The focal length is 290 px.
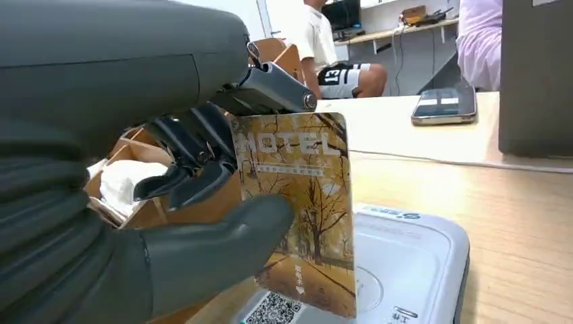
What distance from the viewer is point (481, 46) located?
492 mm

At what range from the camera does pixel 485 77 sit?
19.52 inches

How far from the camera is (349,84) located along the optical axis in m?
1.856

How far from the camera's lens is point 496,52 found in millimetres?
462
